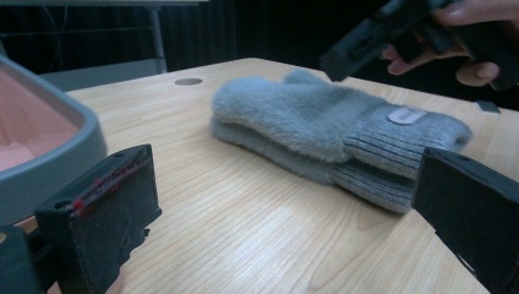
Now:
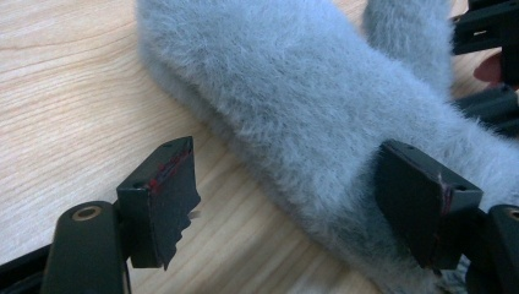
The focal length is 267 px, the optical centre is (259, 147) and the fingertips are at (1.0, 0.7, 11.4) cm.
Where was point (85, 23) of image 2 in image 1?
[185, 127]
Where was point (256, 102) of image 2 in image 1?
[268, 116]
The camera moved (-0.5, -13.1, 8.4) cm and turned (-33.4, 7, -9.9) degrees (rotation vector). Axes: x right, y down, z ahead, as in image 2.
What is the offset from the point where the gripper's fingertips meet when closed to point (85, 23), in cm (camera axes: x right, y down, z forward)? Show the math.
In image 1: (185, 127)
Lens distortion: small
Without the rotation = (185, 127) rotated by (33.4, -7, 9.9) degrees = (143, -88)
Parallax in y = -88 - 23 = -111 px
Pixels from centre = -88 - 147 = -235 px
Depth = (focal length * move down - pixels from centre * move ahead) / parallax = (267 * (-13.1) - (-235) * 8.4) / (-111) = (-3497.7 - (-1974)) / (-111) = -1523.7 / (-111) = 13.7 cm
Right of the camera = (x - centre x) * depth / focal length = (85 - 259) * 13.7 / 267 = -8.9 cm
Down from the camera = (y - centre y) * depth / focal length = (23 - 147) * 13.7 / 267 = -6.4 cm
Offset = (right, down, depth) - fingertips = (-8.9, -6.4, 13.7) - (1.0, 0.7, 11.4) = (-9.9, -7.1, 2.3) cm
Is that point where the fingertips would close? no
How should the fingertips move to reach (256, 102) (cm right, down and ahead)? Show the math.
In image 1: (268, 116)
Lens distortion: small
Without the rotation = (268, 116) rotated by (33.4, -7, 9.9) degrees = (256, -77)
Parallax in y = -77 - 102 = -179 px
Pixels from centre = -77 - 147 = -224 px
Depth = (focal length * move down - pixels from centre * move ahead) / parallax = (267 * (-13.1) - (-224) * 8.4) / (-179) = (-3497.7 - (-1881.6)) / (-179) = -1616.1 / (-179) = 9.0 cm
Right of the camera = (x - centre x) * depth / focal length = (256 - 259) * 9.0 / 267 = -0.1 cm
Down from the camera = (y - centre y) * depth / focal length = (102 - 147) * 9.0 / 267 = -1.5 cm
Offset = (right, down, depth) - fingertips = (-0.1, -1.5, 9.0) - (1.0, 0.7, 11.4) = (-1.1, -2.2, -2.4) cm
Is that point where the fingertips would close? no
